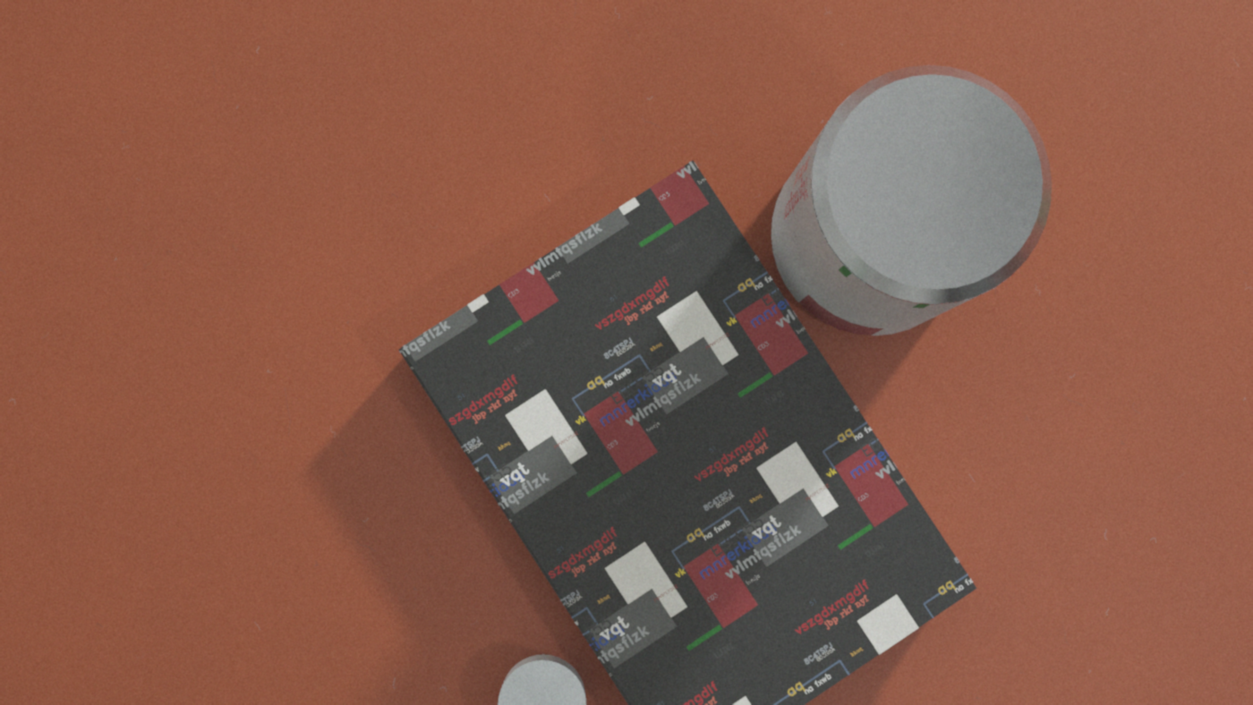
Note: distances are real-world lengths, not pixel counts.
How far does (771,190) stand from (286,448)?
0.657 feet

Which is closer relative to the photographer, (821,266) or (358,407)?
(821,266)

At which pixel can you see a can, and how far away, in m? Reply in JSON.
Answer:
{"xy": [911, 201], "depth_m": 0.504}

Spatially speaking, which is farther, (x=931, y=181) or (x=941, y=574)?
(x=941, y=574)

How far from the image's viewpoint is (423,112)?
61.2 centimetres

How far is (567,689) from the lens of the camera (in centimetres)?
57.6

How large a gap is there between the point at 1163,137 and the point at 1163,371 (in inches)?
3.46

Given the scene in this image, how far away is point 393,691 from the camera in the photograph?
59.4cm

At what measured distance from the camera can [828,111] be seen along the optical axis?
617mm

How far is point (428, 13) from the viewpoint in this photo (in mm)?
615

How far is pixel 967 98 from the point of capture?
507mm

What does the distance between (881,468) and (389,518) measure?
0.579 ft

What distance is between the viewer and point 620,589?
575 mm

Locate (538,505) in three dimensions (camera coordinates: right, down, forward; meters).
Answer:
(-0.031, 0.053, 0.577)

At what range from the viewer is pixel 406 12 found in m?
0.615

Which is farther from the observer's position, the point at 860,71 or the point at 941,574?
the point at 860,71

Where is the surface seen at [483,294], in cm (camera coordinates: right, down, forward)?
(-5.0, -2.0, 58.2)

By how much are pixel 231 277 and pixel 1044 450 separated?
303mm
